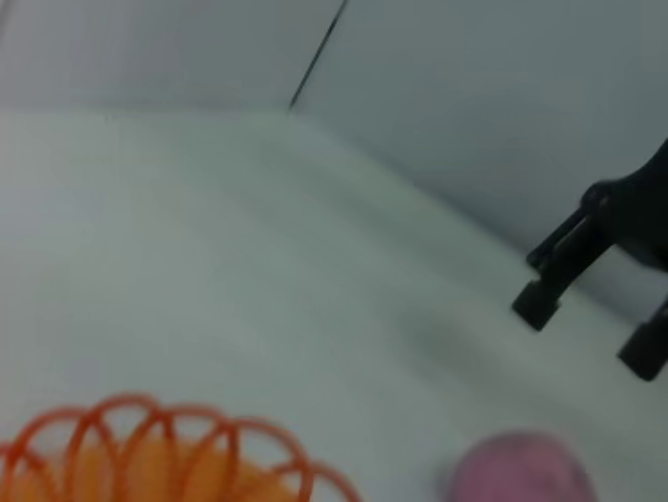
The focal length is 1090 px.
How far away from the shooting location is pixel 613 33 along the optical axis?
2.767 ft

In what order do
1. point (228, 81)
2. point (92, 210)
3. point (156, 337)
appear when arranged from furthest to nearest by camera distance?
1. point (228, 81)
2. point (92, 210)
3. point (156, 337)

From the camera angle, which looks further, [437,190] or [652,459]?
[437,190]

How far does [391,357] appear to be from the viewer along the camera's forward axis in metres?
0.58

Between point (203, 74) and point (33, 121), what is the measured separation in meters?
0.18

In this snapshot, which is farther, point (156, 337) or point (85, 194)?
point (85, 194)

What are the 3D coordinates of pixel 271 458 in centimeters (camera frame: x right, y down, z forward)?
(-2.6, 8.5, 44.3)

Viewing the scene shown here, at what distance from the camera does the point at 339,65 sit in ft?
3.08

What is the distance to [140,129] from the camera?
71.2cm

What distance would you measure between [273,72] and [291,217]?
222 millimetres

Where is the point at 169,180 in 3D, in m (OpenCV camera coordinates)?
(-0.100, -0.043, 0.659)

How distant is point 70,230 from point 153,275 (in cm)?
4.7

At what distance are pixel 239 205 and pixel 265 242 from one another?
0.04 meters

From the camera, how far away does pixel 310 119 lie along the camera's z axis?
931 mm

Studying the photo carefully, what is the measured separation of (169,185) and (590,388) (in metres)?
0.28

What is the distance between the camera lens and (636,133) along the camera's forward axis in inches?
33.58

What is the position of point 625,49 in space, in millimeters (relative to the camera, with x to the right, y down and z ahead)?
(220, -152, 843)

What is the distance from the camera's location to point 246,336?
0.53 meters

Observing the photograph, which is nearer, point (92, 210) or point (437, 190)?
point (92, 210)

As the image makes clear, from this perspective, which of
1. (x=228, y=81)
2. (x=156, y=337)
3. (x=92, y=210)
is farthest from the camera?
(x=228, y=81)

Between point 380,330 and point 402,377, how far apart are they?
0.147 ft

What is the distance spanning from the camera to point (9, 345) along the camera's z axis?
1.412 feet

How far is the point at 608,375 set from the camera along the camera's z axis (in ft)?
2.31
